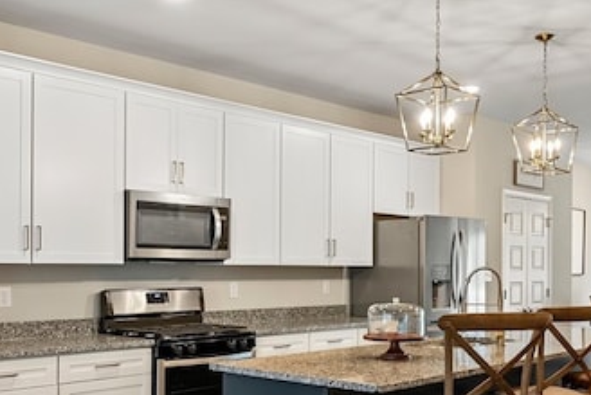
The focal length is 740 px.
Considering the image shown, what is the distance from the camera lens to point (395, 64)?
5018 mm

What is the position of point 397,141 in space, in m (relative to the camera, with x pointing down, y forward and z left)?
(-0.46, 6.19, -0.85)

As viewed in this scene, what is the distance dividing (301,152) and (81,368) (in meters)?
2.31

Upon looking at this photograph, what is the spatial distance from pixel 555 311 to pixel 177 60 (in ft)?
10.3

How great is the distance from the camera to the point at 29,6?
4.14m

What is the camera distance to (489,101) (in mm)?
6043

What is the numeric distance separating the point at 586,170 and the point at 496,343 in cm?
703

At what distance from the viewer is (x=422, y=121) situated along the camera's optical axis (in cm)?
344

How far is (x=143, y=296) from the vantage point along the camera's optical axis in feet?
15.8

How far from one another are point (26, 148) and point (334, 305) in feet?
9.55

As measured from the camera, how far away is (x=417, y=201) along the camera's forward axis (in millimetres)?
6309

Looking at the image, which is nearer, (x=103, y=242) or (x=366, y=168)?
(x=103, y=242)

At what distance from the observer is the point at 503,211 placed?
6.86m

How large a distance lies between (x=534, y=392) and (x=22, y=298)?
2.93 meters

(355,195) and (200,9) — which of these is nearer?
(200,9)

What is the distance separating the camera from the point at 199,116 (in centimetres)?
490

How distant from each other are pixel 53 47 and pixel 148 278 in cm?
153

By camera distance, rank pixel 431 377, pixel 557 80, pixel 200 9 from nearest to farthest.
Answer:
pixel 431 377, pixel 200 9, pixel 557 80

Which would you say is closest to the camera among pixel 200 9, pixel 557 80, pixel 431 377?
pixel 431 377

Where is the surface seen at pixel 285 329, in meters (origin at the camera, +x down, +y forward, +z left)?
(0.88, 4.90, 0.06)

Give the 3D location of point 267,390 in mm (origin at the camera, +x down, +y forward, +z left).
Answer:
(763, 2889, 110)

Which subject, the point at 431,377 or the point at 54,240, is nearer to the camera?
the point at 431,377

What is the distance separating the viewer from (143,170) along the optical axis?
4.61m
